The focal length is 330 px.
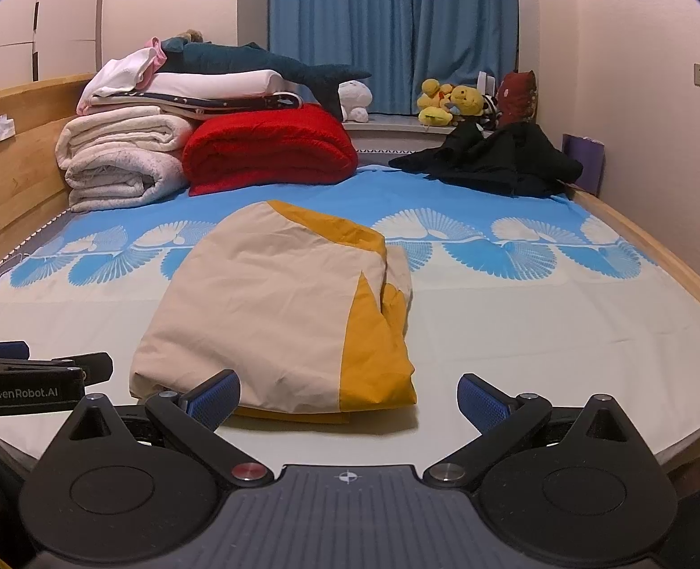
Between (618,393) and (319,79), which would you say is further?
(319,79)

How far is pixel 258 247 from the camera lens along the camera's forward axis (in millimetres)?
495

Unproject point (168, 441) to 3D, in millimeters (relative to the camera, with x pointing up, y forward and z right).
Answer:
(-39, 69, -46)

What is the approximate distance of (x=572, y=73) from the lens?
4.016ft

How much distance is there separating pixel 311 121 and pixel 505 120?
1.10 m

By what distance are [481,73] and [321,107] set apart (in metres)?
1.25

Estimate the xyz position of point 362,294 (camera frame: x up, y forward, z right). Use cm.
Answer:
(-1.3, 44.0, 1.6)

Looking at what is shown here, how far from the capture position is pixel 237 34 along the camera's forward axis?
1202 millimetres

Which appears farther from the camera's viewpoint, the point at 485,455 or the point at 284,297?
the point at 284,297

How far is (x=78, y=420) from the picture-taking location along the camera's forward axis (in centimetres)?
6.1

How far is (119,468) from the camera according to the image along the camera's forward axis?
47 mm

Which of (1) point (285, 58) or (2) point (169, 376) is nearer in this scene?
(2) point (169, 376)

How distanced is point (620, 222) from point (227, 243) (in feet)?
3.53

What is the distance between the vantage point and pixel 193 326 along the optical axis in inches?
13.67

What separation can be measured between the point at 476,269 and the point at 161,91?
1.23 meters

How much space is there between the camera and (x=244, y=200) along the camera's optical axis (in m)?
0.97

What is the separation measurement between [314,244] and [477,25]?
90.20 inches

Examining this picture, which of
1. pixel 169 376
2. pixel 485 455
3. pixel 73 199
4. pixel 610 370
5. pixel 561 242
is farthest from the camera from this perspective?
pixel 73 199

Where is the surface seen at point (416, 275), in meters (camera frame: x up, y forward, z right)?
(0.016, 0.597, 0.120)

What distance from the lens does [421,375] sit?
38.9 centimetres

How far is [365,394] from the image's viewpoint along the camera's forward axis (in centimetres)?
30.5

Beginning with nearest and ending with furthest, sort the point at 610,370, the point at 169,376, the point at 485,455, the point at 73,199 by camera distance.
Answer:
the point at 485,455 → the point at 169,376 → the point at 610,370 → the point at 73,199

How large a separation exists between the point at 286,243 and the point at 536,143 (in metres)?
1.00
